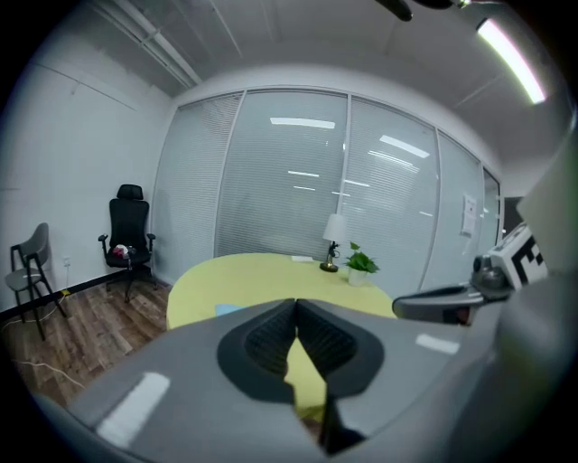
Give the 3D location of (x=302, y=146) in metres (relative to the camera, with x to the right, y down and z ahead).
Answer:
(0.099, -0.727, 1.072)

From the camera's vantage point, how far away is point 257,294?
48.5cm

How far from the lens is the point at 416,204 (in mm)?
1006

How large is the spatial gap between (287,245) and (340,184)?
679mm

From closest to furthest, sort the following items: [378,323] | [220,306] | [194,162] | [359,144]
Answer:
[378,323]
[220,306]
[359,144]
[194,162]

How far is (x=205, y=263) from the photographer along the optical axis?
660 mm

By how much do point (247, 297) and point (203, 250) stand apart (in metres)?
1.065

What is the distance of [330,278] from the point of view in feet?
2.462

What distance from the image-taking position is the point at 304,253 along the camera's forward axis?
3.748 ft

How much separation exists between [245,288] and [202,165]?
133.2 centimetres

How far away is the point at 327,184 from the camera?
1.081 m

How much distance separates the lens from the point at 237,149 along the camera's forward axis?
1126 millimetres

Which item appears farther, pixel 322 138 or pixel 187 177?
pixel 187 177

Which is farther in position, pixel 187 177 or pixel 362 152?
pixel 187 177

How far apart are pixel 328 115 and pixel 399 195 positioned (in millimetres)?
988

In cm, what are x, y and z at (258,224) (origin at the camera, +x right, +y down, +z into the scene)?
(-28.4, -5.2, 115.9)

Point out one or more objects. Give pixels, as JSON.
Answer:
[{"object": "umbrella", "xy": [225, 310]}]

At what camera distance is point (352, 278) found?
67.1 cm
